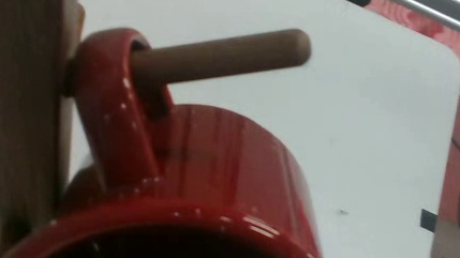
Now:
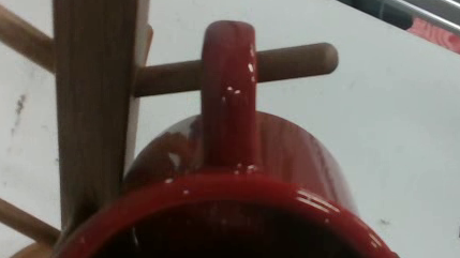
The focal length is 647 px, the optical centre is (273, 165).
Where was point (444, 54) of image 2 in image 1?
[404, 32]
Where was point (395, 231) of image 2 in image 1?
[354, 221]
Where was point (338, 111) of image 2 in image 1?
[293, 94]
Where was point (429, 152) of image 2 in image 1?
[389, 136]
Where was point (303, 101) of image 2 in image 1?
[257, 83]
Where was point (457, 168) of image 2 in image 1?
[418, 153]
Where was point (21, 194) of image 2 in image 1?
out of view
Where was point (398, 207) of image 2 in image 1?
[357, 195]
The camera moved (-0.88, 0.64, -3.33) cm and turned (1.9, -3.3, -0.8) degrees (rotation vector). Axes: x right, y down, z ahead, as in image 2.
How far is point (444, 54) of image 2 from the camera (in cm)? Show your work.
Match in image 1: (404, 32)
Lens distortion: small
Without the rotation = (404, 32) rotated by (-1.9, 3.3, 0.8) degrees = (444, 55)
Shift in y = 55 − 54 = 1 px, too small to triangulate
Estimated depth ≈ 65.5 cm
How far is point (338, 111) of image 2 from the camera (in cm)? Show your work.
Match in image 1: (293, 94)
Lens distortion: small
Without the rotation = (293, 94) rotated by (-1.9, 3.3, 0.8) degrees = (331, 116)
Shift in x = 331 − 338 = -7 px, too small to triangulate
Estimated depth ≈ 58.2 cm
